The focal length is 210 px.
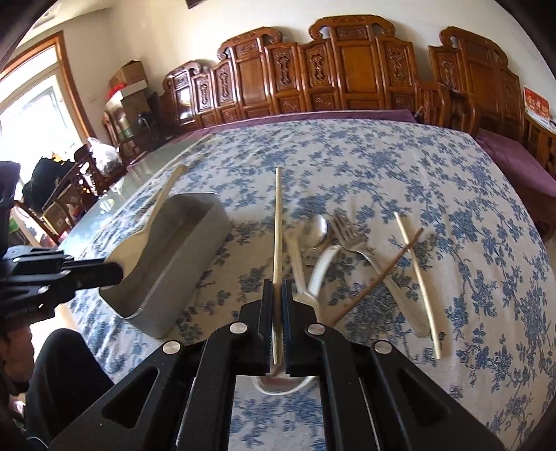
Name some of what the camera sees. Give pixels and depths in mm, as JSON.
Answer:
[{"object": "tray", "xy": [181, 264], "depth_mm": 223}, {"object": "bench", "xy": [362, 72], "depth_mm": 890}]

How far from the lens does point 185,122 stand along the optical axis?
1598 millimetres

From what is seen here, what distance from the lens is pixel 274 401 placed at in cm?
14.0

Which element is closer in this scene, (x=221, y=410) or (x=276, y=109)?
(x=221, y=410)

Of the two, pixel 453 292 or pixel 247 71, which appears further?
pixel 247 71

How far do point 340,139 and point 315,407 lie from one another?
518 mm

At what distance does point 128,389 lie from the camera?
0.04m

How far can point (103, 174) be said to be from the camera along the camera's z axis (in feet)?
4.49

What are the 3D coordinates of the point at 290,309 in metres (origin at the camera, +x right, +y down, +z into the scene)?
(0.006, 0.035, 0.093)

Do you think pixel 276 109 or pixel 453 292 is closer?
pixel 453 292

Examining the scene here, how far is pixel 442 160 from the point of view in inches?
12.94

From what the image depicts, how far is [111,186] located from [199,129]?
87.6 centimetres

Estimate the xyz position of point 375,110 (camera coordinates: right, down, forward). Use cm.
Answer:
(56.1, -70.0, 97.3)

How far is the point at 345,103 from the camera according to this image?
1.04 metres

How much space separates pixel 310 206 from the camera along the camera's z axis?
0.31 meters

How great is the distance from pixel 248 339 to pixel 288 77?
1.45 metres

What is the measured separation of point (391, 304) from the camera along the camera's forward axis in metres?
0.18

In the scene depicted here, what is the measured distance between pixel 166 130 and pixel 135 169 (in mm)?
1231
